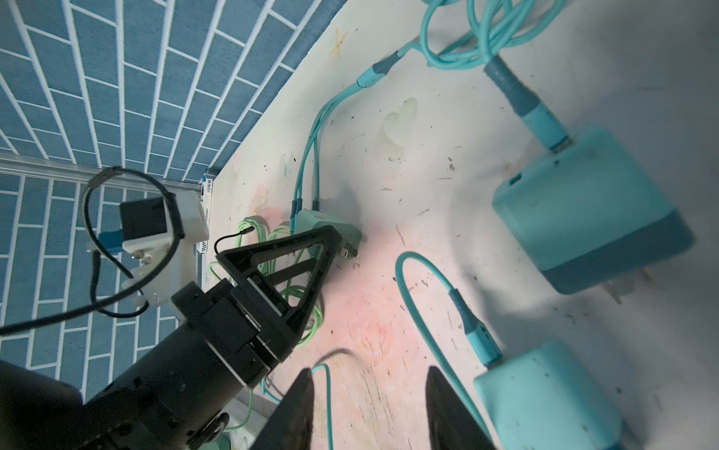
Which of the surface at (270, 127) and the surface at (164, 219) is at the front, depth-wise?
(A) the surface at (270, 127)
(B) the surface at (164, 219)
B
Roughly how far is the surface at (270, 127) from the surface at (74, 100) in the actual scene?
(A) 16.2 centimetres
(B) 32.3 centimetres
(C) 129.5 centimetres
(D) 64.7 centimetres
B
For the surface at (661, 365) and the surface at (483, 182), whose distance to the camera is larger?
(A) the surface at (483, 182)
(B) the surface at (661, 365)
A
What distance is the surface at (495, 148) from the camera at?
(A) 6.5 centimetres
(B) 14.3 centimetres
B
How far does the surface at (495, 148) sit from the surface at (661, 365)?
(A) 5.2 centimetres
(B) 10.9 centimetres
(C) 49.2 centimetres
(D) 23.2 centimetres
B
Could you estimate how far the surface at (74, 100) is from the camera?
(A) 252.3 centimetres
(B) 40.5 centimetres
(C) 74.5 centimetres
(D) 137.1 centimetres
B
Estimate the distance that separates the surface at (270, 35) and the surface at (483, 182).
(A) 150.1 centimetres
(B) 33.7 centimetres
(C) 71.1 centimetres
B
How far does the surface at (270, 35) lie from the point of view of this shot?
(A) 60.3 centimetres
(B) 111.6 centimetres
(C) 206.4 centimetres
(D) 32.6 centimetres
D
